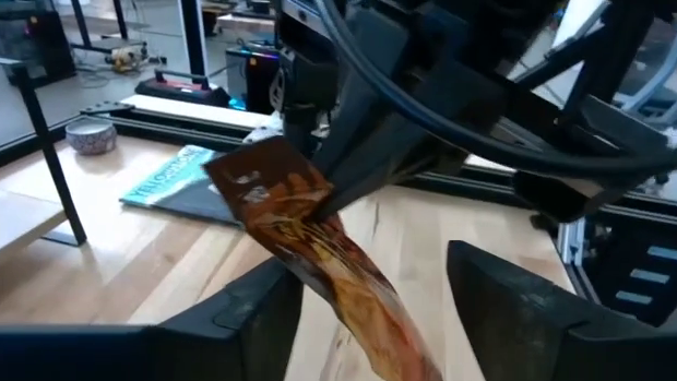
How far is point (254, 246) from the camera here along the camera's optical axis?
39.3 cm

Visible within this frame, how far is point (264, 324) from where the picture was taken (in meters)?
0.067

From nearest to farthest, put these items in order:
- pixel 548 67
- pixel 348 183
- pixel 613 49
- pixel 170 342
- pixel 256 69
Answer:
1. pixel 170 342
2. pixel 348 183
3. pixel 613 49
4. pixel 548 67
5. pixel 256 69

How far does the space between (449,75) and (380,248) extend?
0.979ft

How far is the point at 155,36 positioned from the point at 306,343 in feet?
16.288

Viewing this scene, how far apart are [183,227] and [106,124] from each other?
0.902ft

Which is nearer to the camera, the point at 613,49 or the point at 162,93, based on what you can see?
the point at 613,49

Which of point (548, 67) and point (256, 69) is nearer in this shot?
point (548, 67)

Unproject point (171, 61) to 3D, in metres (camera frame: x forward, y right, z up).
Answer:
(3.962, -1.857, 1.436)

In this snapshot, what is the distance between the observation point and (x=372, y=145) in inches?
5.32

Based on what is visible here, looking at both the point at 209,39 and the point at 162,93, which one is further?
the point at 209,39

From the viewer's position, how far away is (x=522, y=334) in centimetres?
6.7

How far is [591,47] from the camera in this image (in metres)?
0.442

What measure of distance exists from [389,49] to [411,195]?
0.388 m

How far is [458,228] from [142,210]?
39.3cm

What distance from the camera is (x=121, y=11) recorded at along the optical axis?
420.4 centimetres

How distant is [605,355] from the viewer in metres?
0.048

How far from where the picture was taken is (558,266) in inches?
15.90

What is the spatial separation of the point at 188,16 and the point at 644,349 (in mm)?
3838

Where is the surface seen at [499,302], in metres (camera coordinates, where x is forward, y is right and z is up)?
(0.075, 0.035, -0.024)

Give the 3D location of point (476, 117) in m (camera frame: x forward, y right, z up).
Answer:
(0.126, 0.049, 0.026)

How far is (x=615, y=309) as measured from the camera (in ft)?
1.753

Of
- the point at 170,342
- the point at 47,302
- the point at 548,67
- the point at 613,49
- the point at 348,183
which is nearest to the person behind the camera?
the point at 170,342
